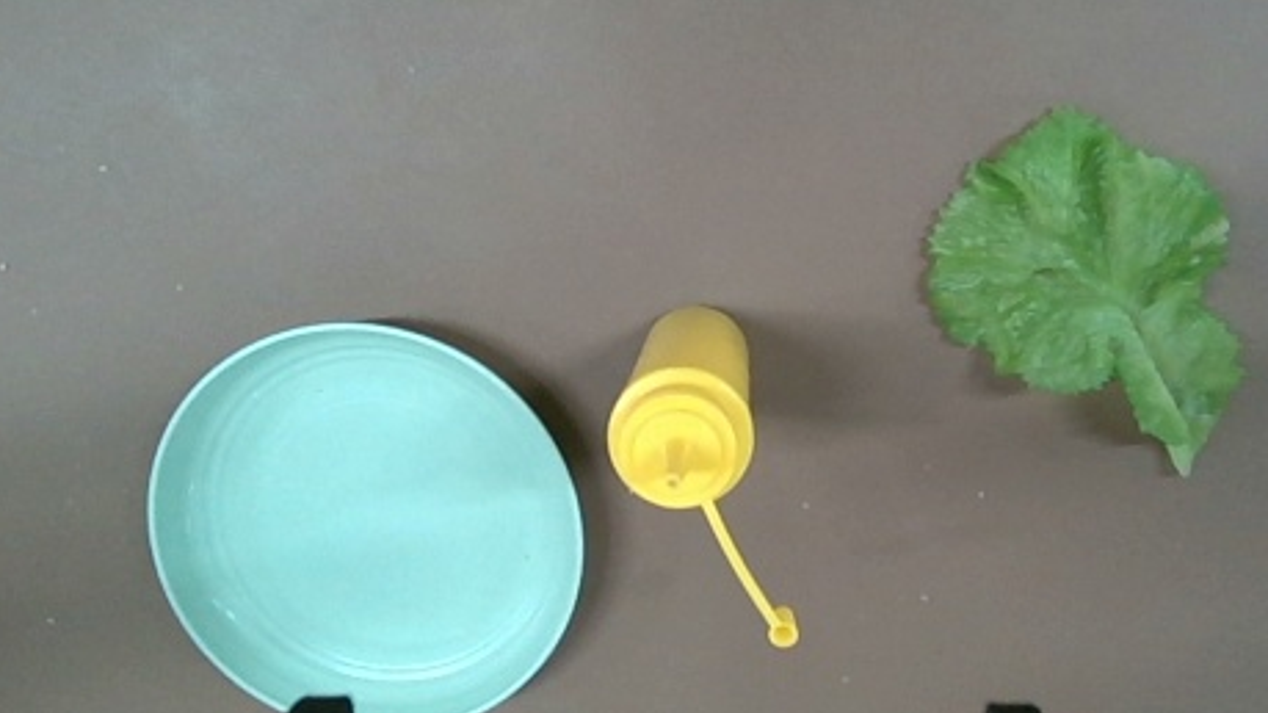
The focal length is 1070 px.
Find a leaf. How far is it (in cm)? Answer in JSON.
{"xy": [1078, 244], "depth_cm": 45.9}
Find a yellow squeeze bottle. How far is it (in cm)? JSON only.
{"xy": [678, 424], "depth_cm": 33.5}
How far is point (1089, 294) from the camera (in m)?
0.461
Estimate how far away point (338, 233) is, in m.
0.477
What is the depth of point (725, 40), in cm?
45.4
